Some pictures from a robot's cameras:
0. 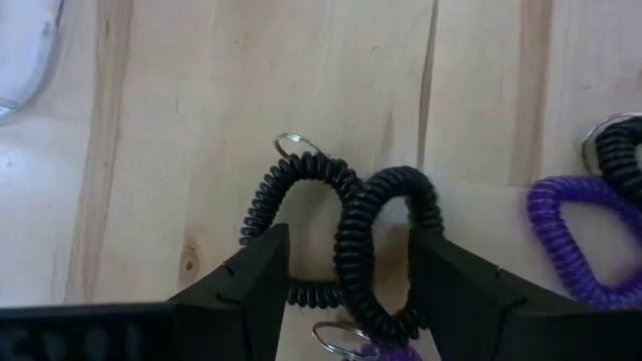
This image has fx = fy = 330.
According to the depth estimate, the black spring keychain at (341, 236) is 10.8 centimetres from the camera.
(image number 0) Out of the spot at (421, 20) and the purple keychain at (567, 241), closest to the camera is the purple keychain at (567, 241).
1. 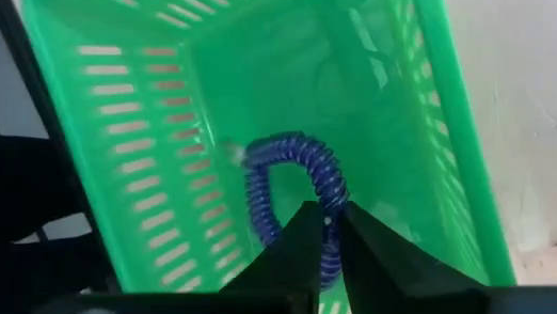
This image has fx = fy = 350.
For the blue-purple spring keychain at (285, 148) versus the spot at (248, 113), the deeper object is the spot at (248, 113).
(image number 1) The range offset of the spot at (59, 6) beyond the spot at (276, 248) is 4.0 centimetres.
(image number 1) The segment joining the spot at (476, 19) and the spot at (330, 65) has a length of 5.0 centimetres.
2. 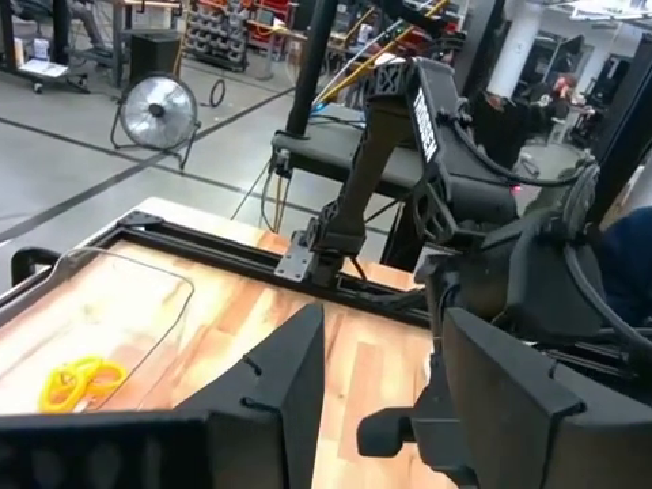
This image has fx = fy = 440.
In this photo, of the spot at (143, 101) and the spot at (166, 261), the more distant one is the spot at (143, 101).
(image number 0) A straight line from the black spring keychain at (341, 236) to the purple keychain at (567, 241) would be 7.9 centimetres long.
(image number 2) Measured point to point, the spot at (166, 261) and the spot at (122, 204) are 209.2 centimetres apart.
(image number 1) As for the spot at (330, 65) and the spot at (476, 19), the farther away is the spot at (330, 65).
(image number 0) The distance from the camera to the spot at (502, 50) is 12.9 centimetres.
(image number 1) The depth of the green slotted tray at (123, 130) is 12.8 centimetres.
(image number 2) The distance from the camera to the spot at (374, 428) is 35.3 centimetres.
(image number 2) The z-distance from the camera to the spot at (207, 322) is 69.2 centimetres.
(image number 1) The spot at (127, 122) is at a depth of 13.0 centimetres.
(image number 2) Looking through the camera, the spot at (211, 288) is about 76.3 centimetres away.
